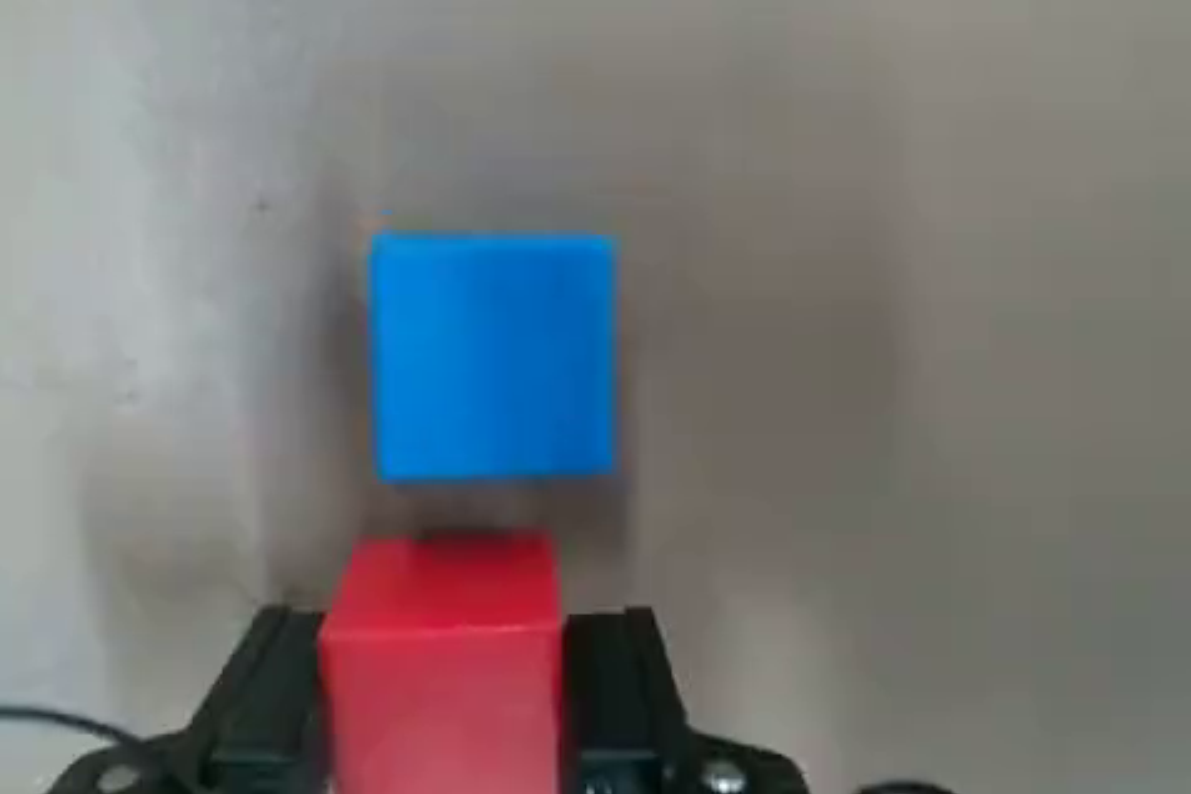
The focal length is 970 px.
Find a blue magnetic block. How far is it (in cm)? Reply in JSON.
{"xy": [493, 323], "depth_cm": 14.0}
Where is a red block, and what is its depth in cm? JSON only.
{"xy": [443, 627], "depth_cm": 12.7}
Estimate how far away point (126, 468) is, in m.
0.168
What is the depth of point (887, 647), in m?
0.188
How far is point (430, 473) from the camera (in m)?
0.142
